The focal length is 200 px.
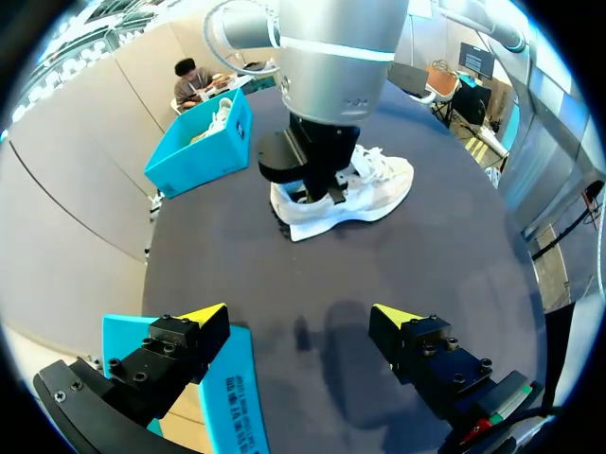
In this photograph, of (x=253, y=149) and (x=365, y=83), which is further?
(x=253, y=149)

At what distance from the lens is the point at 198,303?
0.358 metres

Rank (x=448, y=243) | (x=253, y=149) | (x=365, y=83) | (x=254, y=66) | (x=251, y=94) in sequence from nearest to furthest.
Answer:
1. (x=365, y=83)
2. (x=448, y=243)
3. (x=253, y=149)
4. (x=251, y=94)
5. (x=254, y=66)

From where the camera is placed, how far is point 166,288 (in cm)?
39.4

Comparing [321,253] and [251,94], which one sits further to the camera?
[251,94]

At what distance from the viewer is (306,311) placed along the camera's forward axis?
31.3cm

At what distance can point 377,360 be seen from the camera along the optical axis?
24.8 cm

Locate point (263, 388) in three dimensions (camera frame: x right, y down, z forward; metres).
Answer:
(-0.063, 0.263, 0.257)

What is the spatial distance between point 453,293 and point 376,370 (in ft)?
0.603

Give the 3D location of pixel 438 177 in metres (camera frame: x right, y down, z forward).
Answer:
(0.323, -0.128, 0.377)

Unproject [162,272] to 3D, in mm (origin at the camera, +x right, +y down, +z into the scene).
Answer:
(-357, 105, 418)

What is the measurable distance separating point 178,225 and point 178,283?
173 millimetres

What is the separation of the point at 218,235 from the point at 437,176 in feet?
1.748

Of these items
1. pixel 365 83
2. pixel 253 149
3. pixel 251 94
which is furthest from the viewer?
pixel 251 94

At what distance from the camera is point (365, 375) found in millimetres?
241

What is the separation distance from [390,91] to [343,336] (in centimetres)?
87.5

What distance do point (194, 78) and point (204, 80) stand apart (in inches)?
4.59

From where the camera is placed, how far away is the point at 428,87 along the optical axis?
1.123 metres

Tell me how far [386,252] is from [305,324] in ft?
0.614

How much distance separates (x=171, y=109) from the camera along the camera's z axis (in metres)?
1.814

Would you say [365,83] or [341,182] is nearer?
[365,83]

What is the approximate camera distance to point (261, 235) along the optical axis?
1.322ft

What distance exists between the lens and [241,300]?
345mm
